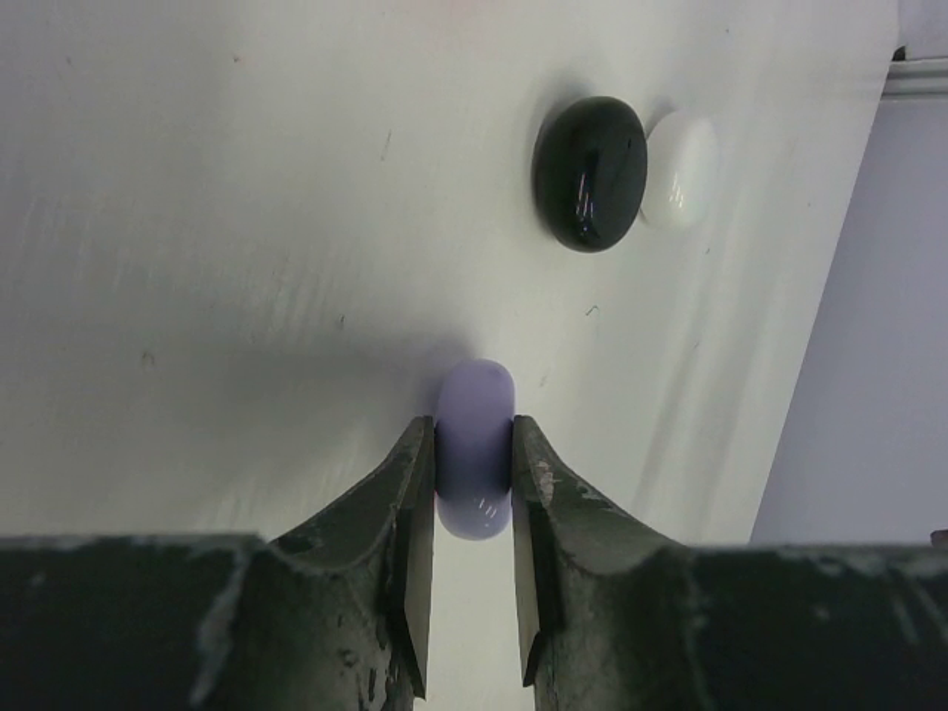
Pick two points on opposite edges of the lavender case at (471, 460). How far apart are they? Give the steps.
True size ≈ 4.6 cm
Opposite edges: (467, 538), (477, 359)
Apparent size = sqrt((477 - 467)^2 + (538 - 359)^2) = 179 px
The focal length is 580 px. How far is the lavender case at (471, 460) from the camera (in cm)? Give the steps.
Depth = focal length * true size / apparent size = 580 * 4.6 / 179 = 14.9 cm
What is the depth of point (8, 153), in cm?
8.4
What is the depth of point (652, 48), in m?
0.219
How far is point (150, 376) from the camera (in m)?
0.107
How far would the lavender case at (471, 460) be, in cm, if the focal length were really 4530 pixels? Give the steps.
Depth = focal length * true size / apparent size = 4530 * 4.6 / 179 = 116.4 cm
